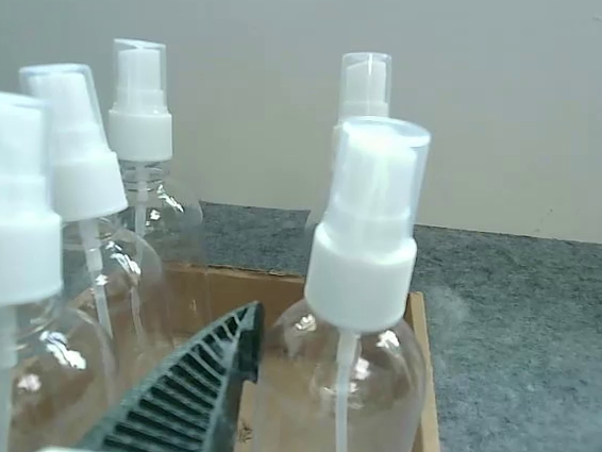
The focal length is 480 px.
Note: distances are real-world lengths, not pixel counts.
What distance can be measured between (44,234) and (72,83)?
5.1 centimetres

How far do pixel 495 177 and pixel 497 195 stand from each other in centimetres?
1.5

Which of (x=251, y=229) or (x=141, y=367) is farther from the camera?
(x=251, y=229)

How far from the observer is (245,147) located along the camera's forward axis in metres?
0.386

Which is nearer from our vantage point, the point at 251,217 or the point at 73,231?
the point at 73,231

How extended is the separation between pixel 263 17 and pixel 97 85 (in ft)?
0.492

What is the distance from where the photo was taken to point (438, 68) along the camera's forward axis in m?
0.330

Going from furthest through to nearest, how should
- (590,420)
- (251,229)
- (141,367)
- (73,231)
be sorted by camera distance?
1. (251,229)
2. (590,420)
3. (141,367)
4. (73,231)

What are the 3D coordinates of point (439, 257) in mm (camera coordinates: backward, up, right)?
(-333, -22, 97)

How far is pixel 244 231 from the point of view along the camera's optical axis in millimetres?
362

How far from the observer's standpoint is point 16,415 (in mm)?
108

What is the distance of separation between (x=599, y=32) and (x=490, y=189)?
121 millimetres

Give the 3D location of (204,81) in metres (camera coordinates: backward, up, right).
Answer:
(-0.370, 0.111, -0.074)

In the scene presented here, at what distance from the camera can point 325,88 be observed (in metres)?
0.353

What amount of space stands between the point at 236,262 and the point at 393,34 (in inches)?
7.41

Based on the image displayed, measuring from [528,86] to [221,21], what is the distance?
0.219 meters

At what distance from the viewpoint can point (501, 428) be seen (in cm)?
20.6

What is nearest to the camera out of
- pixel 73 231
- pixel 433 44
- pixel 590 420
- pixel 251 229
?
pixel 73 231

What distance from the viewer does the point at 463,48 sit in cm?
32.2

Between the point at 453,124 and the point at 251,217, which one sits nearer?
the point at 453,124

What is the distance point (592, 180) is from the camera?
340 mm

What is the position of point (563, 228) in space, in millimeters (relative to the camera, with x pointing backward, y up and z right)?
(-359, -2, 198)

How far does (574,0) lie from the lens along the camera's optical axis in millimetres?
296
